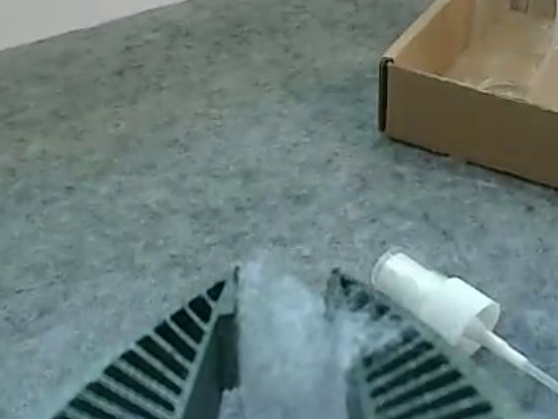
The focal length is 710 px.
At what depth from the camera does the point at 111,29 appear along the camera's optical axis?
44.9 cm

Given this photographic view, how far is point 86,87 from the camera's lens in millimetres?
399

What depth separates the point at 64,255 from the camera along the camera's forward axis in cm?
29.7

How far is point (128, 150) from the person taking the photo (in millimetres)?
350

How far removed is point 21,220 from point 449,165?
0.192 meters

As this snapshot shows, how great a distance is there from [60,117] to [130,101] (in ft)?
0.122

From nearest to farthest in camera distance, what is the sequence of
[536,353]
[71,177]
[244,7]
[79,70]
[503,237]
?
[536,353], [503,237], [71,177], [79,70], [244,7]

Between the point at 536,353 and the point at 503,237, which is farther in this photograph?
the point at 503,237

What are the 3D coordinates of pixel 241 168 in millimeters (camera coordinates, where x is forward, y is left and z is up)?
(333, 18, 19)

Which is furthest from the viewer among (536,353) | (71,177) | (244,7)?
(244,7)

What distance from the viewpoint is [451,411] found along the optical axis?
0.312ft

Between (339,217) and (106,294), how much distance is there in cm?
10.0

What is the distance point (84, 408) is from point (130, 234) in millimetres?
211

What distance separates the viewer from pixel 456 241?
287 mm

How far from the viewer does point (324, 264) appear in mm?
282

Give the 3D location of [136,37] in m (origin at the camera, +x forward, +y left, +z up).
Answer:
(0.440, 0.089, 0.107)

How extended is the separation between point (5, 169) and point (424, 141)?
19.9 cm

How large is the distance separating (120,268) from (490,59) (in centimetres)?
22.7

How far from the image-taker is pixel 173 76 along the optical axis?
0.401 meters

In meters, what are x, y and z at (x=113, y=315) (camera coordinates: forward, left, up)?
(0.270, 0.062, -0.040)

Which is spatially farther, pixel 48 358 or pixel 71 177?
pixel 71 177

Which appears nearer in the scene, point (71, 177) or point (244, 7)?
point (71, 177)

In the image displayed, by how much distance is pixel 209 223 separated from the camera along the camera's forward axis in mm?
306
